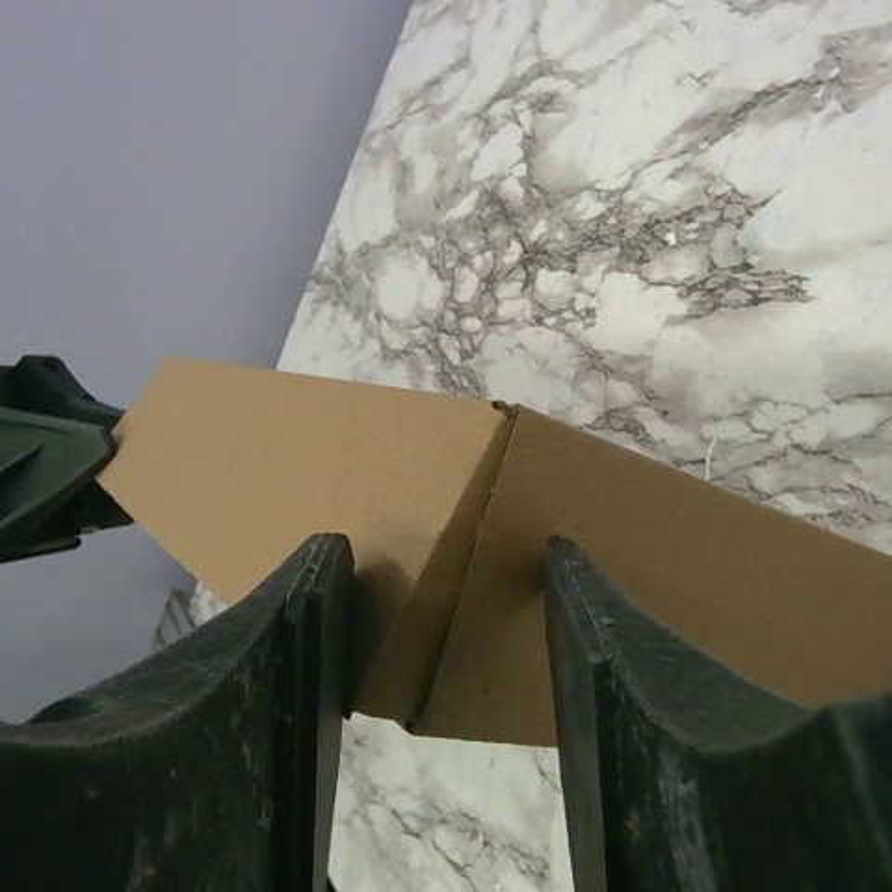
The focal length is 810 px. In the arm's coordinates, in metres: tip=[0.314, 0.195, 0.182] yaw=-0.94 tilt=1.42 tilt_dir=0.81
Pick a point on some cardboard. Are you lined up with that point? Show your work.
Cardboard: pixel (270, 456)
Spot straight below the gripper: (452, 553)
Error right in the image ~ -0.071 m
Error up in the image ~ 0.046 m
Image right, in the arm's axes = (cos(yaw), sin(yaw)) = (cos(-0.94), sin(-0.94)) = (0.590, -0.808)
Image up, in the arm's axes = (-sin(yaw), cos(yaw)) = (0.808, 0.590)
Move = error right * image right + error up * image up = -0.071 * (0.590, -0.808) + 0.046 * (0.808, 0.590) = (-0.005, 0.085) m
Goal = tip + move = (0.314, 0.195) + (-0.005, 0.085) = (0.309, 0.280) m
Distance to move = sqrt((-0.005)**2 + 0.085**2) = 0.085 m
Lined up (within 0.02 m)? 0.085 >= 0.02, so no
